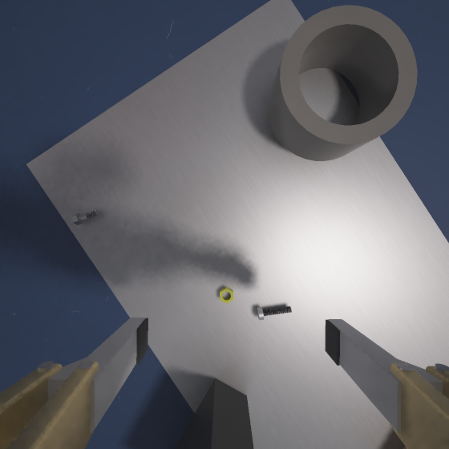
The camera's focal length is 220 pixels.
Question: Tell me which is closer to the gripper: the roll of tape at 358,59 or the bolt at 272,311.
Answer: bolt

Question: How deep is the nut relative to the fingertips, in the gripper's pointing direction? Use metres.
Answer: 0.08

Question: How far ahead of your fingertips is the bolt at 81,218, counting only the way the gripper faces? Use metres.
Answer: 0.08

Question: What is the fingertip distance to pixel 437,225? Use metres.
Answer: 0.23

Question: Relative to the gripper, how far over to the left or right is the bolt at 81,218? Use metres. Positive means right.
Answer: -0.14

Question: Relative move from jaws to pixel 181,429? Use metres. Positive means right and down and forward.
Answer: -0.05, +0.14, +0.09

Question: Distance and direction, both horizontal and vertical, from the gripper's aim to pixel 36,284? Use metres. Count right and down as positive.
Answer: -0.19, -0.01

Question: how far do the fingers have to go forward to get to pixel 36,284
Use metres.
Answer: 0.09

